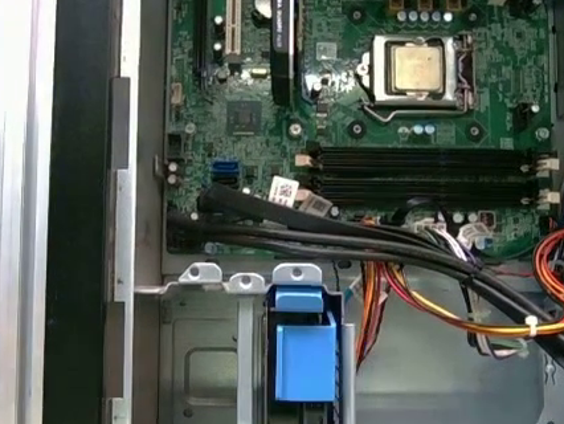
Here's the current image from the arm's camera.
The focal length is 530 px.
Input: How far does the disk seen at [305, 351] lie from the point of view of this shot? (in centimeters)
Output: 17.9 centimeters
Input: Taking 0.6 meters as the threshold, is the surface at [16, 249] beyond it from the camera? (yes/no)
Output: no
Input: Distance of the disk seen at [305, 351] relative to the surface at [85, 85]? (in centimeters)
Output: 11.6 centimeters
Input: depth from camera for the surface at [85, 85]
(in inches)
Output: 6.9 inches
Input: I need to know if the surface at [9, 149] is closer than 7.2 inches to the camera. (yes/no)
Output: no
